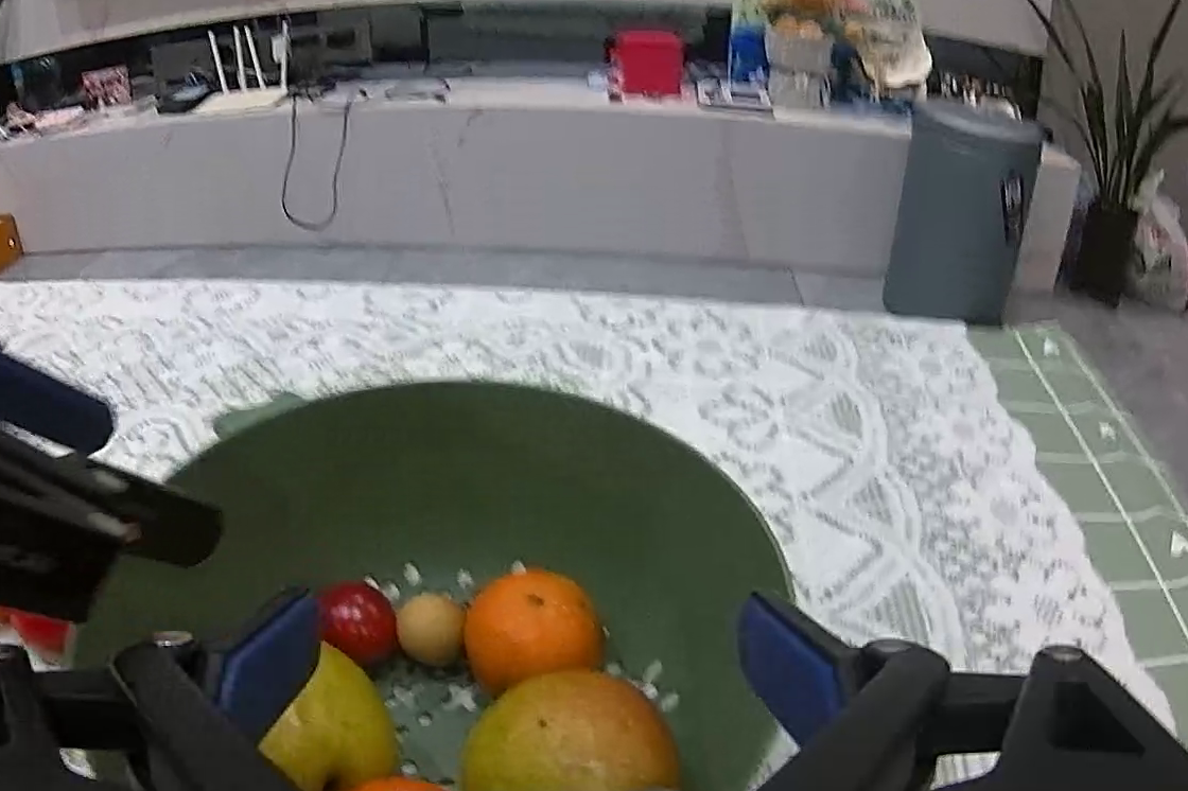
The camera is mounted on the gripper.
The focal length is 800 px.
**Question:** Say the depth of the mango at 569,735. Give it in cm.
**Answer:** About 18.3 cm

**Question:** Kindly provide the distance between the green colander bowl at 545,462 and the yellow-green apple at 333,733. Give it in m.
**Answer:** About 0.125 m

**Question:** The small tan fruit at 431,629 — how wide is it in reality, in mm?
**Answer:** About 23 mm

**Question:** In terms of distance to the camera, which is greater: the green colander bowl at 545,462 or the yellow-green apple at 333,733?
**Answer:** The green colander bowl

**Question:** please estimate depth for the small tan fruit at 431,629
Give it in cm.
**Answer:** About 26.3 cm

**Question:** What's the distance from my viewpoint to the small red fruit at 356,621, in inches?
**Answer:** About 10.4 in

